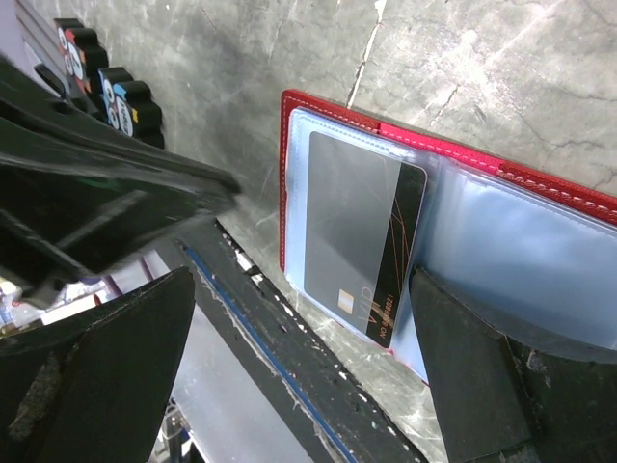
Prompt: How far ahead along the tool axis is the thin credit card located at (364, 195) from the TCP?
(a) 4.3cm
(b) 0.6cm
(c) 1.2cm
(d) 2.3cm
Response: d

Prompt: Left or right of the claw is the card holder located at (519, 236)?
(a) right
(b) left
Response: a

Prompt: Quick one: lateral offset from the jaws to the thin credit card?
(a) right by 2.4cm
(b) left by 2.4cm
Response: a

